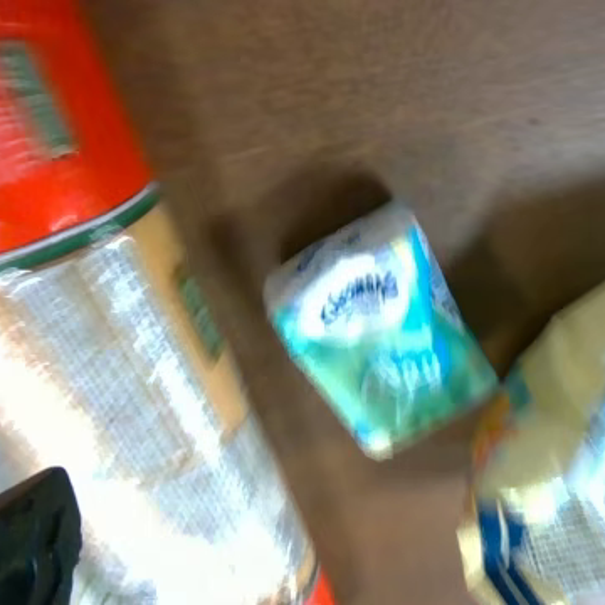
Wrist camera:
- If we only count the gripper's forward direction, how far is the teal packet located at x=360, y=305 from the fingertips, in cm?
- 7.8 centimeters
